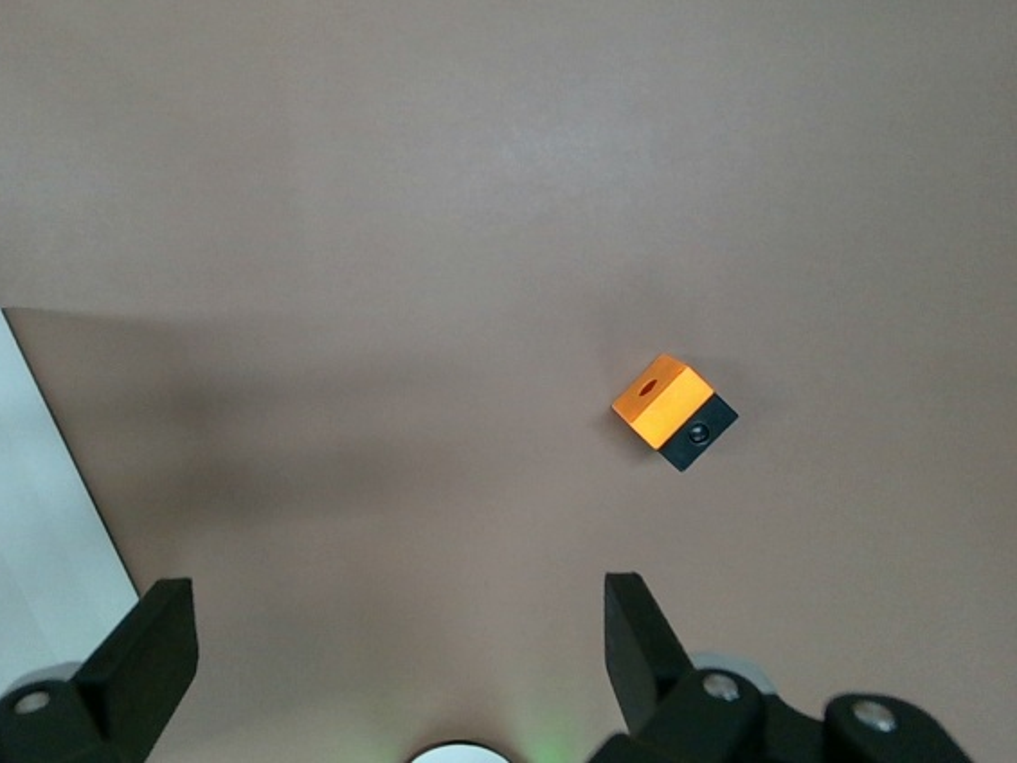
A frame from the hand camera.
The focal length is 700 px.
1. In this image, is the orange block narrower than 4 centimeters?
No
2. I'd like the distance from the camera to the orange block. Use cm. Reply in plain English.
The depth of the orange block is 59.3 centimeters.
